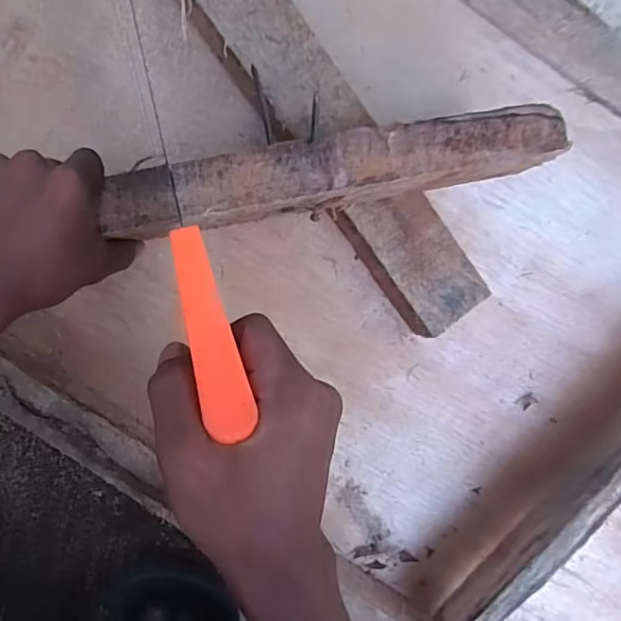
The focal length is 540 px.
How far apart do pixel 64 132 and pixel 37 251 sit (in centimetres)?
17.8

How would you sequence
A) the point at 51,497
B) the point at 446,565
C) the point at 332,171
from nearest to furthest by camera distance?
the point at 332,171, the point at 51,497, the point at 446,565

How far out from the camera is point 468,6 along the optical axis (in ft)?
1.53

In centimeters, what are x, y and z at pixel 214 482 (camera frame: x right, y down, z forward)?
(-4.0, 7.0, 21.1)

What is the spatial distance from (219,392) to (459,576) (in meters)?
0.35

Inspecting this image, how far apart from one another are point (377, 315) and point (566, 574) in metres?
0.28

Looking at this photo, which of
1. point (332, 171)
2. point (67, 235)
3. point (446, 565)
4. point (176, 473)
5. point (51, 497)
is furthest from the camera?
point (446, 565)

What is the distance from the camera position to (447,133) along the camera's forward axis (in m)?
0.37

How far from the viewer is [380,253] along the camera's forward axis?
425 millimetres

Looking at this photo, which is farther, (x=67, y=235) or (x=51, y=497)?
(x=51, y=497)

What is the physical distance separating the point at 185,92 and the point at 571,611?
54.9cm

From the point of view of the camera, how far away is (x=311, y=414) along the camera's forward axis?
0.23 m

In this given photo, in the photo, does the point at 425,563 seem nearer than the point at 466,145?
No

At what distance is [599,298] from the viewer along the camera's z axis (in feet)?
1.65

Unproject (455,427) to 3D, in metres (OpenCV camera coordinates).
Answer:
(0.115, 0.100, 0.483)

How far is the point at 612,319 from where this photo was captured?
0.50m

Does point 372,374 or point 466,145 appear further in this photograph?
point 372,374

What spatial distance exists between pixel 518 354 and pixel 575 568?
0.637 ft

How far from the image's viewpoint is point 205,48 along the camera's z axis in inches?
17.05

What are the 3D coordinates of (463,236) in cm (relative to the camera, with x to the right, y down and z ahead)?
(11.8, -5.8, 47.9)

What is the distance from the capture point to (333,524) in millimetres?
466

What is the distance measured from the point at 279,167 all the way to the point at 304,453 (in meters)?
0.19

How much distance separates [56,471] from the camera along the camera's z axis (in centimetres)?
43.4
